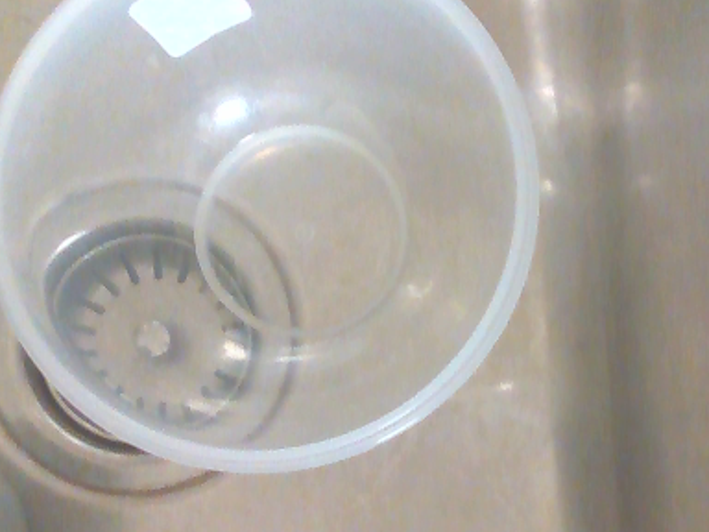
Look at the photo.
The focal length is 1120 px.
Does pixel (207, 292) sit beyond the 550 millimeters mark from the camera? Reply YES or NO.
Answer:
NO
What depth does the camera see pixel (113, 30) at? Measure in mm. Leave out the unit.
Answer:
362
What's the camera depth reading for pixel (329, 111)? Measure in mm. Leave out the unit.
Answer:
409
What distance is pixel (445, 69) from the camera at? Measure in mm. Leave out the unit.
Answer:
369
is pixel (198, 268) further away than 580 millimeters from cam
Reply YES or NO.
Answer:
NO
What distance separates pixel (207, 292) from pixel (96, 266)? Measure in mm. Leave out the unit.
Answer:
40
